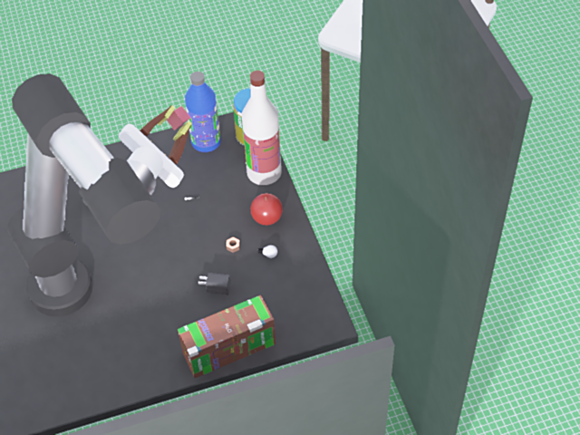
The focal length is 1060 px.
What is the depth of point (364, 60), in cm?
243.9
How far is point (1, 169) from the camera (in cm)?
355.8
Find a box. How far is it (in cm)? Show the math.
Pixel: (227, 336)
Edge pixels: (184, 354), (272, 317)
Span in pixels = √((272 − 184)² + (354 − 317)²) = 95 px
Real span ≈ 17.8 cm
Depth = focal length × real span / span in pixels = 1060 × 17.8 / 95 = 198.6 cm
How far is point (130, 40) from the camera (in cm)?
391.2
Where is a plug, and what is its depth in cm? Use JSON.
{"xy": [217, 283], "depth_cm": 213.1}
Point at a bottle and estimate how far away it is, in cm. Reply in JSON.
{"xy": [202, 114], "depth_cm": 228.7}
